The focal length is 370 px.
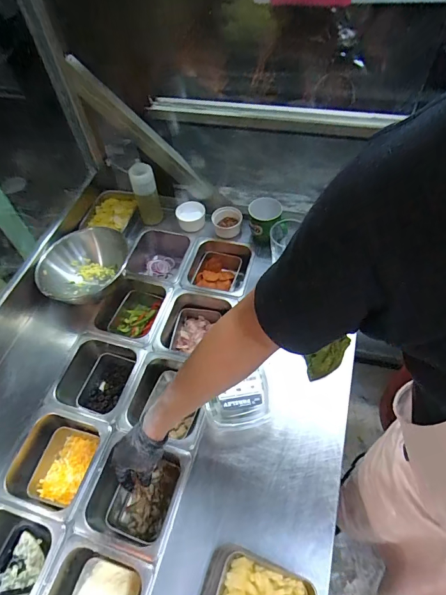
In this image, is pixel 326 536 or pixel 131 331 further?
pixel 131 331

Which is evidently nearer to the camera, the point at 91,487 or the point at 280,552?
the point at 280,552

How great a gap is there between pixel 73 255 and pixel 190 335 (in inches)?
13.32

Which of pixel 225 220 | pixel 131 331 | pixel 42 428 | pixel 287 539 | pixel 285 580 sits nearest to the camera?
pixel 285 580

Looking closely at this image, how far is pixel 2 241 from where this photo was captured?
1669 millimetres

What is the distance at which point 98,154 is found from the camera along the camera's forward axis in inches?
35.86

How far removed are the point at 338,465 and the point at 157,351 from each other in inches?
16.44

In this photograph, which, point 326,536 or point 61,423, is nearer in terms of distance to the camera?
point 326,536

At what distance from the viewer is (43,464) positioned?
72.3 cm

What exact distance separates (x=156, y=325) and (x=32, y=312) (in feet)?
0.979

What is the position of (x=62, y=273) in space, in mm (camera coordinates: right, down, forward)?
(-366, -54, 838)

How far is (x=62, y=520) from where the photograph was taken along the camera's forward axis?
61.3 cm

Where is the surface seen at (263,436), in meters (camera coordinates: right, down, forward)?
(0.075, 0.260, 0.676)

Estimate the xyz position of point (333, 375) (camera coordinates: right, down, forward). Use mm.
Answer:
(222, 156, 734)

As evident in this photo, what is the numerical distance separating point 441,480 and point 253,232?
67.9 centimetres

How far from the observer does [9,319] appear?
82.1 centimetres

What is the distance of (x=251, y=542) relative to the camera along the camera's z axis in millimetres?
586

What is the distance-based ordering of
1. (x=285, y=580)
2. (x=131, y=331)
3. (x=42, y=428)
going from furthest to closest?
1. (x=131, y=331)
2. (x=42, y=428)
3. (x=285, y=580)

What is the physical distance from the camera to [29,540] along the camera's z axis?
2.154 feet

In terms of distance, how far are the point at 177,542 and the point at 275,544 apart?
15.8 cm

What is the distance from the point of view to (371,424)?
4.770 ft

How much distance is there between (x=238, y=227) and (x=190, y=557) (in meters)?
0.713
